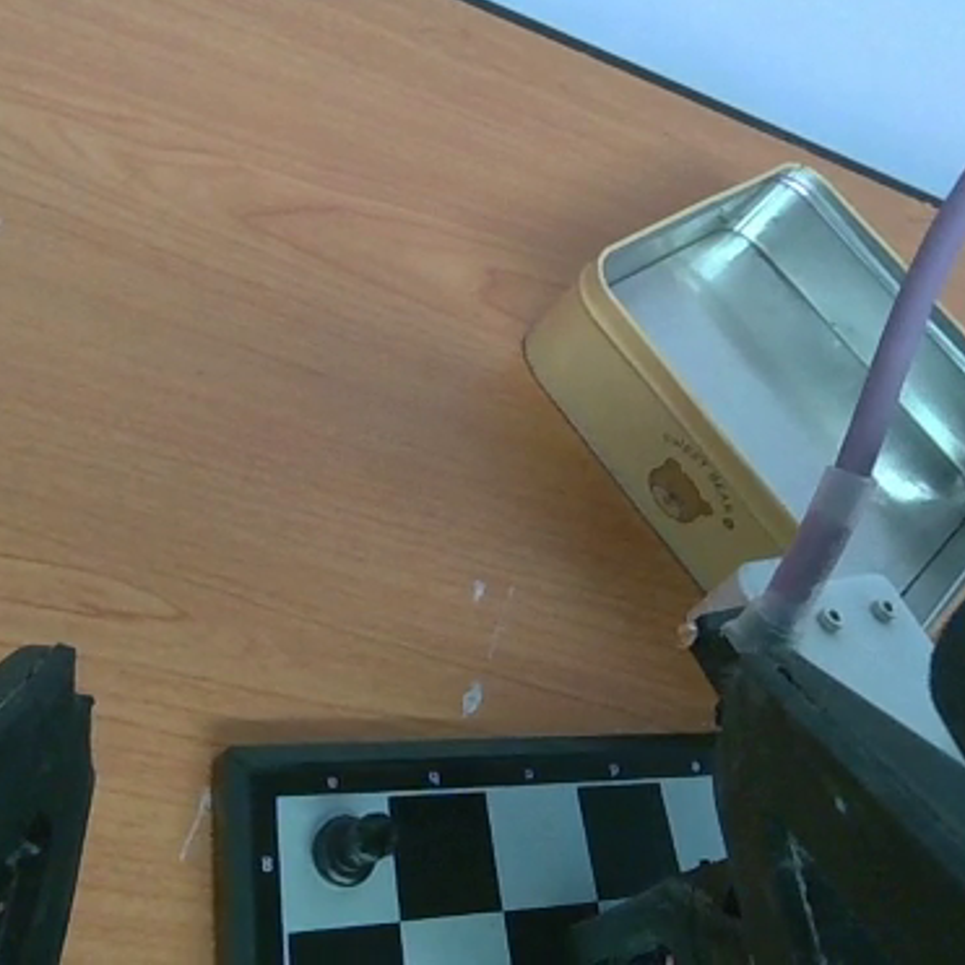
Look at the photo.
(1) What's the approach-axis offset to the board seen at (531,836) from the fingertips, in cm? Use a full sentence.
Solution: Measured along the approach axis, the fingertips are short of the board seen at (531,836) by 13.8 centimetres.
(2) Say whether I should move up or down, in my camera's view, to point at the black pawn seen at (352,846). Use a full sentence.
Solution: To line up on the black pawn seen at (352,846), the camera view shows the gripper should go down.
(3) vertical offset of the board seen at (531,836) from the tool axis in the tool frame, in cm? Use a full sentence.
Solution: Seen from the wrist camera, the board seen at (531,836) sits off the gripper axis vertically, at 18.4 centimetres down.
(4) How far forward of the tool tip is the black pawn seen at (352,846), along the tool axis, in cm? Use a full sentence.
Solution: The black pawn seen at (352,846) lies ahead of the gripper tips, along the gripper axis, by 11.6 centimetres.
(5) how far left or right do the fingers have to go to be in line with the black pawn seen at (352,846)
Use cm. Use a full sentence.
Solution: The lateral move that lines the hand up with the black pawn seen at (352,846) is 1.3 centimetres left.
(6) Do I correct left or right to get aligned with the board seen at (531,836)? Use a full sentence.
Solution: With respect to the fingers, the board seen at (531,836) is located on the right.
